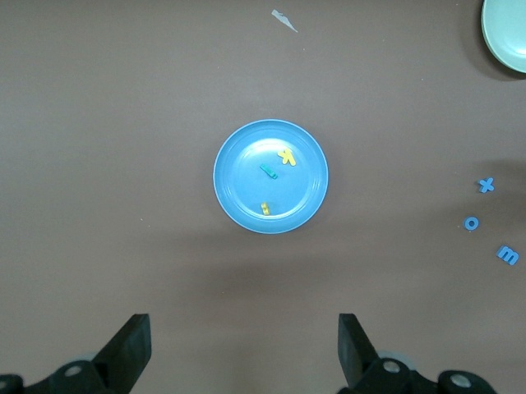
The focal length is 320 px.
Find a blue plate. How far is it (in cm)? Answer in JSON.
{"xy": [269, 194], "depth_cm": 56.8}
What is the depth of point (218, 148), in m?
0.56
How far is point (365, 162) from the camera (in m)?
0.57
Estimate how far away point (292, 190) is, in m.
0.57
